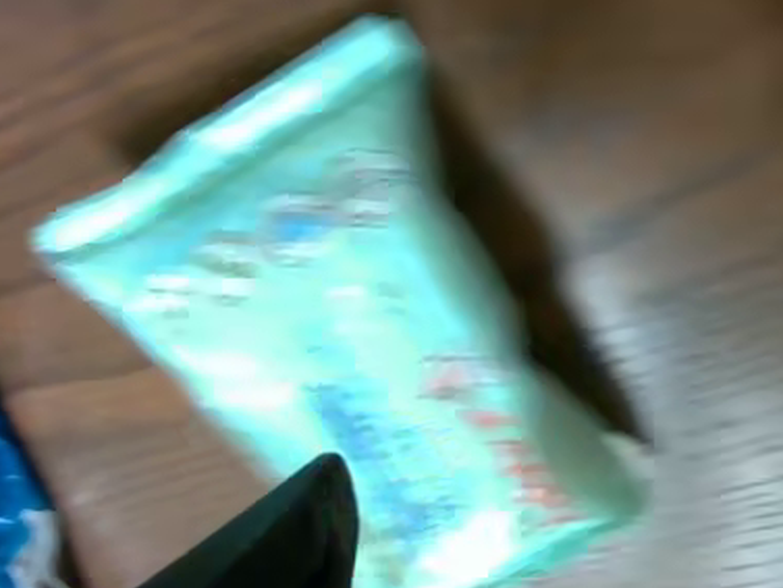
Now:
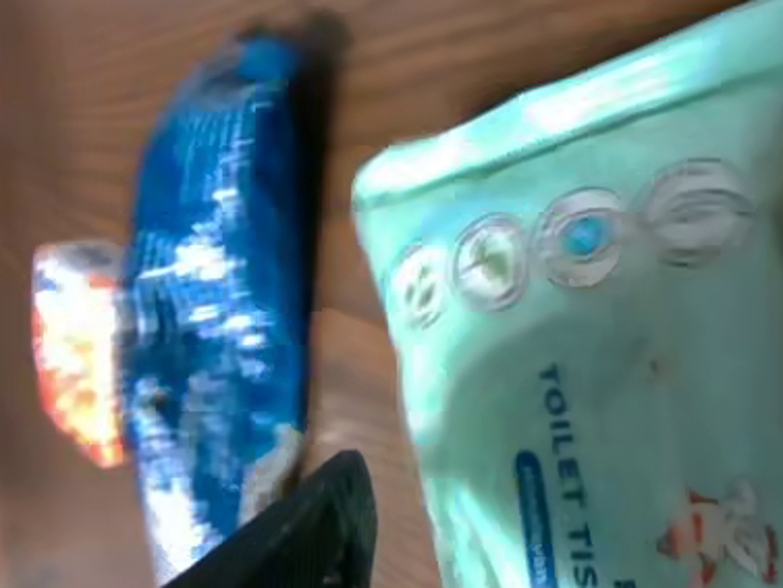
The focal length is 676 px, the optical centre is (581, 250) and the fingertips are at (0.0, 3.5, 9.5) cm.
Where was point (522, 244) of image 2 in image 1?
[246, 247]
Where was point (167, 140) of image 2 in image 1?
out of view
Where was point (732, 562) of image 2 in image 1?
[479, 384]
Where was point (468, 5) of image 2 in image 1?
[42, 75]
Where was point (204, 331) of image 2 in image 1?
out of view
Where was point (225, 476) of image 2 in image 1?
out of view
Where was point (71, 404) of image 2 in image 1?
out of view
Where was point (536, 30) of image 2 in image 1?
[129, 82]
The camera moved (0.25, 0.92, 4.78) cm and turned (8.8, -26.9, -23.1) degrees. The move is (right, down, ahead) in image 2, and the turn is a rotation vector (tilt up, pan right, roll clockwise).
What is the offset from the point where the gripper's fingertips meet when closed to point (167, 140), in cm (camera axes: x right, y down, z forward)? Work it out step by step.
Match in image 1: out of view, so can't triangulate
Depth ≈ 17.5 cm
Right of the camera = (x - centre x) · depth / focal length = (167 - 581) · 17.5 / 676 = -10.7 cm
Down from the camera = (y - centre y) · depth / focal length = (140 - 250) · 17.5 / 676 = -2.8 cm
From the fingertips = (right, down, depth) - fingertips = (-10.7, -2.8, 17.5) - (0.0, 3.5, 9.5) = (-10.7, -6.3, 8.0) cm
If I closed now, would that point be between the fingertips? no
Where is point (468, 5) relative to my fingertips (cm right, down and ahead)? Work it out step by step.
Match in image 1: (42, 75)
Lens distortion: small
Without the rotation = (42, 75) rotated by (-8.8, 26.9, 23.1) degrees = (509, 105)
Shift in y = 105 - 5 = 100 px
Pixels from centre = 105 - 250 = -145 px
Depth = (focal length · move down - pixels from centre · move ahead) / shift = (676 · 0.92 - (-145) · 4.78) / 100 = (621.92 - (-693.1)) / 100 = 1315.02 / 100 = 13.2 cm
Right of the camera = (x - centre x) · depth / focal length = (468 - 581) · 13.2 / 676 = -2.2 cm
Down from the camera = (y - centre y) · depth / focal length = (5 - 250) · 13.2 / 676 = -4.8 cm
From the fingertips = (right, down, depth) - fingertips = (-2.2, -4.8, 13.2) - (0.0, 3.5, 9.5) = (-2.2, -8.3, 3.7) cm
If I closed now, would that point be between the fingertips? no
